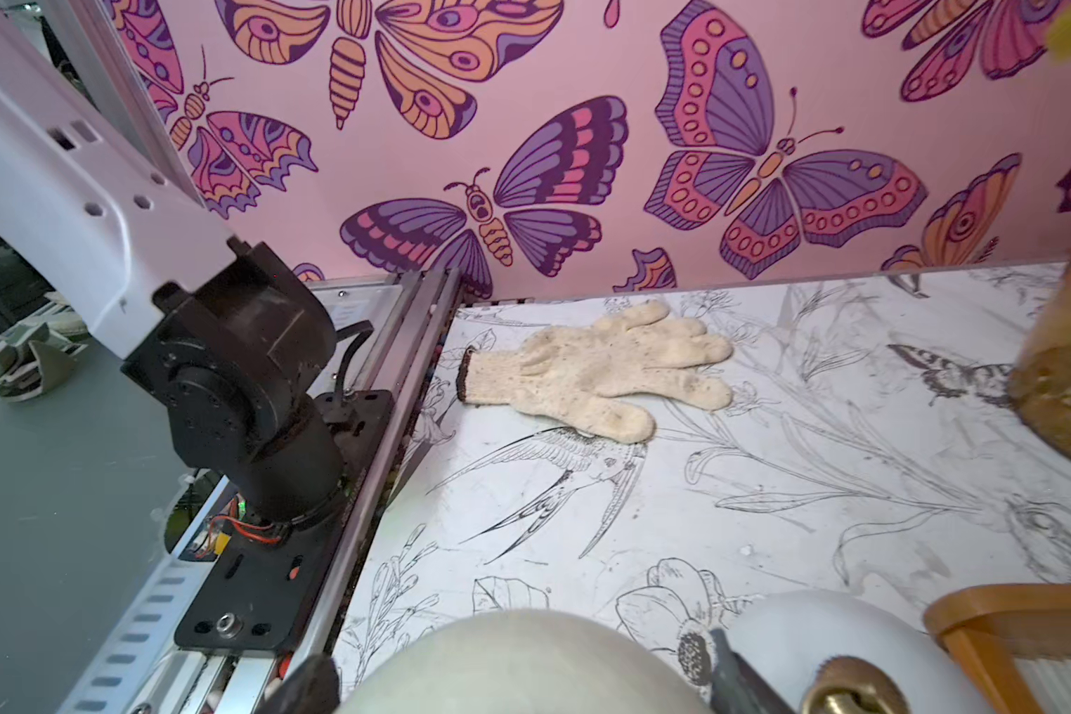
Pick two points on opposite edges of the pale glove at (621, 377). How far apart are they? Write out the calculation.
Physical size ≈ 18.2 cm
Edge pixels: (511, 406), (732, 348)
Size in the image = √((732 − 511)² + (406 − 348)²) = 228 px
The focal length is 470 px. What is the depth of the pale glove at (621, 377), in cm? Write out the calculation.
Distance = focal length × physical size ÷ size in the image = 470 × 18.2 ÷ 228 = 37.5 cm
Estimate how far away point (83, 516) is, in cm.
34.4
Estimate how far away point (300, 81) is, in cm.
45.5
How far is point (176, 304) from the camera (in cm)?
20.5
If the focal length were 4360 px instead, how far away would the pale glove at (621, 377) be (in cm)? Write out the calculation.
Distance = focal length × physical size ÷ size in the image = 4360 × 18.2 ÷ 228 = 348.0 cm
